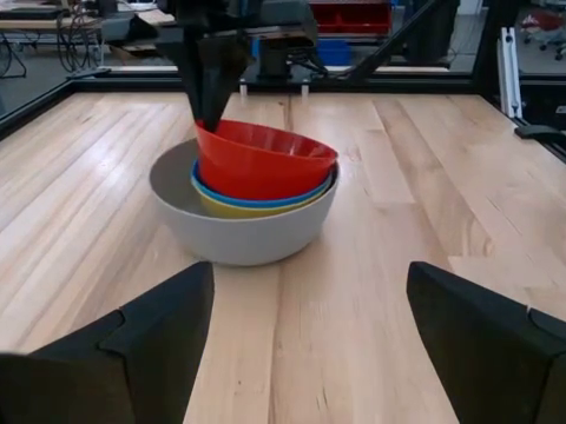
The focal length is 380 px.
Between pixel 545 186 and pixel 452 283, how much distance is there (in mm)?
402

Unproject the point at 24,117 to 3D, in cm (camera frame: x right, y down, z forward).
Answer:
(-37.6, -13.8, 54.6)

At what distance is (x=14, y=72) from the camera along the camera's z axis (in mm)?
3282

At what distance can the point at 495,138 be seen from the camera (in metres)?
0.511

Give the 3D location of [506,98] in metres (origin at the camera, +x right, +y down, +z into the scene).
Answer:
(0.341, -0.174, 0.583)

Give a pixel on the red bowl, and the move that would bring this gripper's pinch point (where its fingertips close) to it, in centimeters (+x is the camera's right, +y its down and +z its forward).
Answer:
(265,159), offset (-2.1, -5.8, 16.4)

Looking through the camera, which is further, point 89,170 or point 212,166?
point 89,170

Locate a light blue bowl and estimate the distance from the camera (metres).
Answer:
(251, 203), 0.280 metres

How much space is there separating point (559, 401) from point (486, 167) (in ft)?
1.436

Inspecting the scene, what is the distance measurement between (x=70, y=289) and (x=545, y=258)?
37.6cm

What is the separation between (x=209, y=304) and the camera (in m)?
0.100

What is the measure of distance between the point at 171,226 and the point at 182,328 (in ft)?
0.706

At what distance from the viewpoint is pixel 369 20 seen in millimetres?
3476

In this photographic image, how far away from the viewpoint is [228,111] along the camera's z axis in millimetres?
588

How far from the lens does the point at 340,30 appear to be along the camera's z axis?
3.540m

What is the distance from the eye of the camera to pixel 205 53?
0.995 feet

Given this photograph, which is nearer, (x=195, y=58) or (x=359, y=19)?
(x=195, y=58)

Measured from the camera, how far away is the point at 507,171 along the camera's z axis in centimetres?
43.4

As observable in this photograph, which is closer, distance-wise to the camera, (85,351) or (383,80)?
(85,351)
